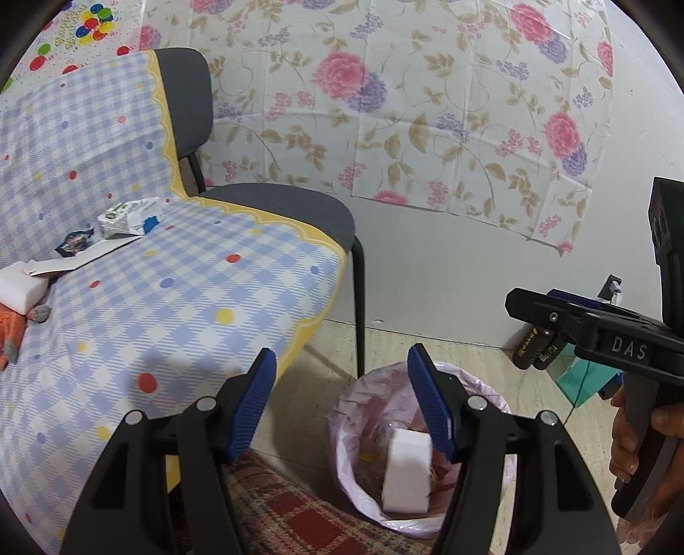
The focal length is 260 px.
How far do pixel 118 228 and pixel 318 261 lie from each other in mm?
312

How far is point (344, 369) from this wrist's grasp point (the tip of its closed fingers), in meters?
0.602

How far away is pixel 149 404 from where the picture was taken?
13.9cm

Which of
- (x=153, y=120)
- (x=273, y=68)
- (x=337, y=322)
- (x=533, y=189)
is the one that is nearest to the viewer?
(x=153, y=120)

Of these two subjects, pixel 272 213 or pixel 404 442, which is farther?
pixel 404 442

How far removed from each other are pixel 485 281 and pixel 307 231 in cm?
53.9

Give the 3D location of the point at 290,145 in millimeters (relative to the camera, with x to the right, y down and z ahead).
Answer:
(-113, -318, 520)

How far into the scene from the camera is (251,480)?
193 millimetres

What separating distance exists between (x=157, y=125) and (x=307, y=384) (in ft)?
2.266

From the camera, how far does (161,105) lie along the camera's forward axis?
313mm

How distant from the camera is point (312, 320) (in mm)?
257

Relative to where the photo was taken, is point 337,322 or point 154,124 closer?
point 154,124

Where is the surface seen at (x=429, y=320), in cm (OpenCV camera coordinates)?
(26.1, 9.7, 74.8)

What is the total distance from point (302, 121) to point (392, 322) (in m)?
0.601

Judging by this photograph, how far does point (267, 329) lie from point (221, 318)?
4.0 centimetres

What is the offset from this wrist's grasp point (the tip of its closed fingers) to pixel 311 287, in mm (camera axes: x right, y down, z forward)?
(-28, -35, 122)

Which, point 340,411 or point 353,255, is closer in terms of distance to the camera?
point 340,411

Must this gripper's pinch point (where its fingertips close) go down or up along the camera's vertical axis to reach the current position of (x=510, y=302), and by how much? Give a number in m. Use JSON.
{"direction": "up", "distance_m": 0.026}

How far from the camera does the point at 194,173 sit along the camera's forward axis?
448mm

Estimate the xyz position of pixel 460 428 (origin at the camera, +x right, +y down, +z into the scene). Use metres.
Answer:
(0.036, 0.043, 0.066)

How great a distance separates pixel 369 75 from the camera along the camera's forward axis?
1.295ft

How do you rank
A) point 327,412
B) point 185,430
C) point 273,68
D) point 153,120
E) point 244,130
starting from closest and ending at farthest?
point 185,430
point 153,120
point 273,68
point 244,130
point 327,412

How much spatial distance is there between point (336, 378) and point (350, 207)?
438 mm

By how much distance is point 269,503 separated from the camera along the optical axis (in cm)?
17.3

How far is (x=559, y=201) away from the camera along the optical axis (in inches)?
17.44

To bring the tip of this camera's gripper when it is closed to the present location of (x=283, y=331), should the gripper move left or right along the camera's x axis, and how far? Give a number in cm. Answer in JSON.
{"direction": "left", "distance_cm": 5.0}

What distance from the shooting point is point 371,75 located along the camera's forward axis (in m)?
0.395
